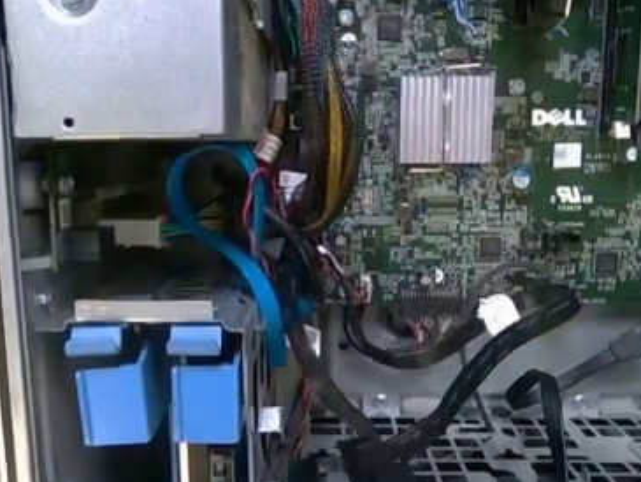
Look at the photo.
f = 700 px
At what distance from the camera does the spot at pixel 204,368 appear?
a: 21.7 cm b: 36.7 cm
a
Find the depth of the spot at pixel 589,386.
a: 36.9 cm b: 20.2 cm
a
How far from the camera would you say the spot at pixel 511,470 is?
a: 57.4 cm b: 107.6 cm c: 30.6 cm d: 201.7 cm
c
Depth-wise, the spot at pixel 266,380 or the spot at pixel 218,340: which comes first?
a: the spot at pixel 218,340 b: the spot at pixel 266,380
a
